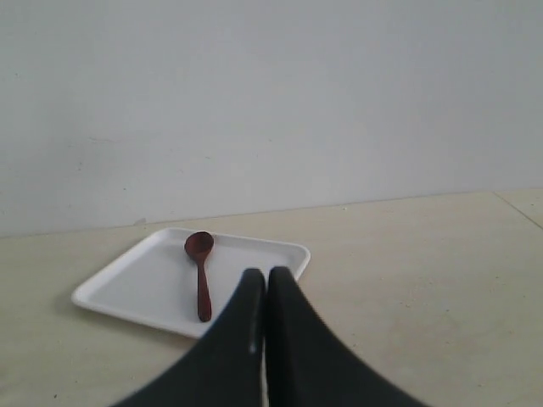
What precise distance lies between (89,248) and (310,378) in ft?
2.149

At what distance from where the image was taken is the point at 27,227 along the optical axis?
71.1cm

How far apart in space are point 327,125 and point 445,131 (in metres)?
0.185

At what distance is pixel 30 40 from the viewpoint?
0.597 metres

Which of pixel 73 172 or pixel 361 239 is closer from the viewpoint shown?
pixel 361 239

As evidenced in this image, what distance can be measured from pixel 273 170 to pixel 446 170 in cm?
28.5

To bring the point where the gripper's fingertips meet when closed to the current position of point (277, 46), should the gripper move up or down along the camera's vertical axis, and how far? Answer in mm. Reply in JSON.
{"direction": "up", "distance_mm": 233}

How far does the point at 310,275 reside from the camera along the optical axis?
52.8 cm

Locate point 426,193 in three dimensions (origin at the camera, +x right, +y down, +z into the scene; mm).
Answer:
(264, 13, 708)

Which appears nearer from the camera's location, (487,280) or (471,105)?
(487,280)

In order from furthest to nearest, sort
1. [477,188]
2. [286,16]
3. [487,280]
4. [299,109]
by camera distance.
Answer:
1. [477,188]
2. [299,109]
3. [286,16]
4. [487,280]

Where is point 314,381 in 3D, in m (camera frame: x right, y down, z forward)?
(0.007, 0.031, 0.066)

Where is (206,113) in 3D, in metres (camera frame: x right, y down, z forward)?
(-0.097, -0.112, 0.642)

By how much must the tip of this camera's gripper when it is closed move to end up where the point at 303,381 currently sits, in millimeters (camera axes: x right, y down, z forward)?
(6, -1, -54)

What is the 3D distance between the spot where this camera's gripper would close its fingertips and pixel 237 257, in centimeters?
46.8

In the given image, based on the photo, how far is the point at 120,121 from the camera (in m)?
0.646

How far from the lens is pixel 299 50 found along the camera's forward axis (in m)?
0.605

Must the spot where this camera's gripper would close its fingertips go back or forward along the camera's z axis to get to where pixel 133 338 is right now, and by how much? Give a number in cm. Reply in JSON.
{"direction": "forward", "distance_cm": 33.1}

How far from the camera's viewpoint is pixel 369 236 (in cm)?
60.3

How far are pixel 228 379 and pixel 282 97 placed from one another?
0.591 m

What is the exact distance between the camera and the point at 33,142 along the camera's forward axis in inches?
25.85

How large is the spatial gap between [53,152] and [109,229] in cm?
15.2

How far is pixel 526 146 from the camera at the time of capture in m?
0.677

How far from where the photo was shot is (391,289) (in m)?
0.486

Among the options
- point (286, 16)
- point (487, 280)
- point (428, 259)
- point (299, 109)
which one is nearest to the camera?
point (487, 280)

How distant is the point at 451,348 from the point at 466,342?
0.018 m

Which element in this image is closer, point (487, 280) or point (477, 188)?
point (487, 280)
